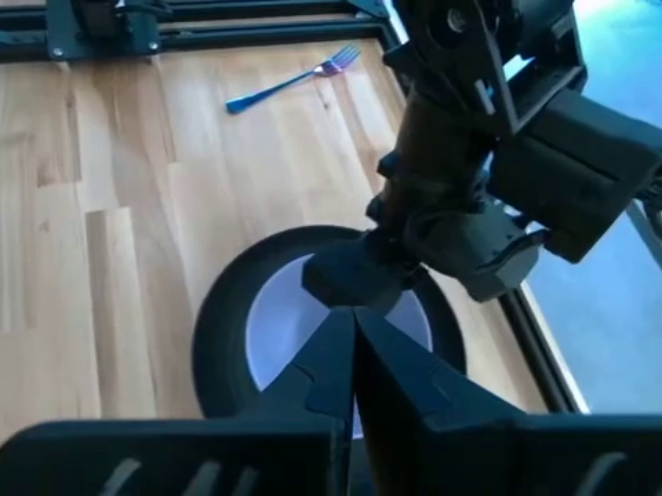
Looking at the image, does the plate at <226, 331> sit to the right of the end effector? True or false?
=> false
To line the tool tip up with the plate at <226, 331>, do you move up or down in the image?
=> down
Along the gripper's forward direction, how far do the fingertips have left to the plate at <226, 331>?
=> about 26.8 cm
